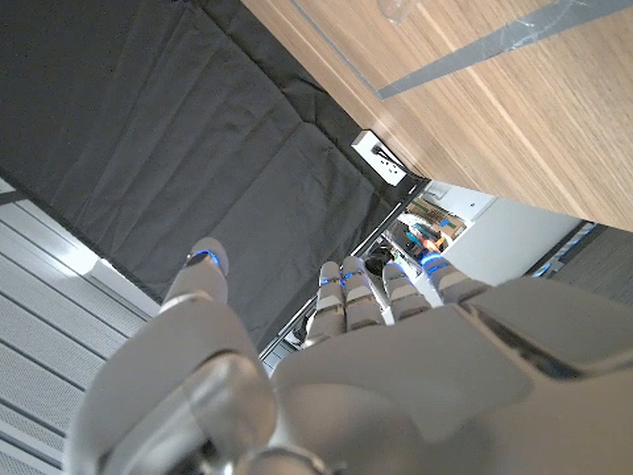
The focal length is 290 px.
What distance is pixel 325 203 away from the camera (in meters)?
0.909

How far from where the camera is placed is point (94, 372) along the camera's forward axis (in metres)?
1.313

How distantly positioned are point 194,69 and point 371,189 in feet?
1.926

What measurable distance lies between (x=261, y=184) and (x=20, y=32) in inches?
30.28

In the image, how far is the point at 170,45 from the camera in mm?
771

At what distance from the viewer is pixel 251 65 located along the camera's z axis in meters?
0.790

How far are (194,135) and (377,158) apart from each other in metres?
0.533

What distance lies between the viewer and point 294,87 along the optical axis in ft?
2.671

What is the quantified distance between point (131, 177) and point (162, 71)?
306 millimetres

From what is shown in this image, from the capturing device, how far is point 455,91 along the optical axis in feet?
1.115

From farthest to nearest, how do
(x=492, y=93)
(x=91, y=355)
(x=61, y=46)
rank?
(x=91, y=355)
(x=61, y=46)
(x=492, y=93)

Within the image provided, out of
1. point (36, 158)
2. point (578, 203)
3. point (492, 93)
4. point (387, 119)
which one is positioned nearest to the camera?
point (492, 93)

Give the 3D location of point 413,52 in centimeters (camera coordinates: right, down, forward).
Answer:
(10.3, -18.4, 34.0)

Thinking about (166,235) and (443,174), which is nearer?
(443,174)

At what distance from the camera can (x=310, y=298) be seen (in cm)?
98.6

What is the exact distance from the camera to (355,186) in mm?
901

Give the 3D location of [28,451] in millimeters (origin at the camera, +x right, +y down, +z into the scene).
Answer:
(-1065, 729, 940)

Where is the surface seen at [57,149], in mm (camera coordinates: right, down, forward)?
(-812, -253, 846)

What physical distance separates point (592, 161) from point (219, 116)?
0.803 meters

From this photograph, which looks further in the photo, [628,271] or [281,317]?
[628,271]

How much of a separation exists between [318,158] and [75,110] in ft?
2.411

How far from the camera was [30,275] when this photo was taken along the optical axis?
143.0 centimetres

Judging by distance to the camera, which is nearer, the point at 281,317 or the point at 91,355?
the point at 281,317
